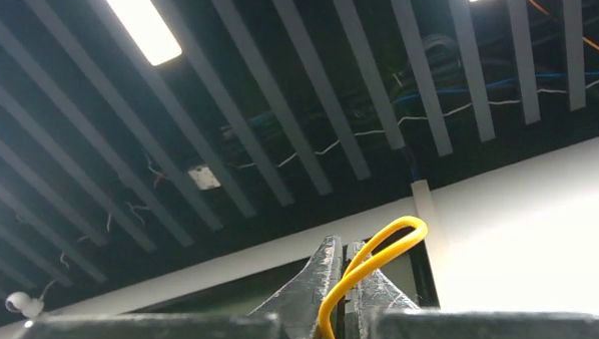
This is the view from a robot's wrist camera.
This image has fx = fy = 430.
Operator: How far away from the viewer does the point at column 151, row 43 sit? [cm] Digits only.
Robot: 114
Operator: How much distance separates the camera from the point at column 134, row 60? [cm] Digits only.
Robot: 116
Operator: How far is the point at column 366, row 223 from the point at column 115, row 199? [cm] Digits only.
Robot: 79
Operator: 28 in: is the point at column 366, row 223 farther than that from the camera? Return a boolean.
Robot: true
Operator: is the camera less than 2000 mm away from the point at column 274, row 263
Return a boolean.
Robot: true
